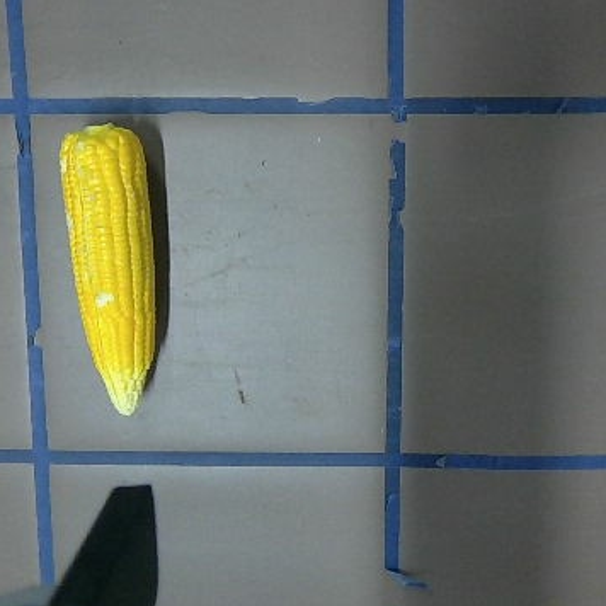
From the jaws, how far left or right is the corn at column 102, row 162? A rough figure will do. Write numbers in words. left fifteen centimetres
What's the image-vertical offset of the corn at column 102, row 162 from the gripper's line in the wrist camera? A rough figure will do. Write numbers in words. up six centimetres
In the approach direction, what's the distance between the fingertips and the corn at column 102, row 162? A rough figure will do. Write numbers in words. thirty-one centimetres
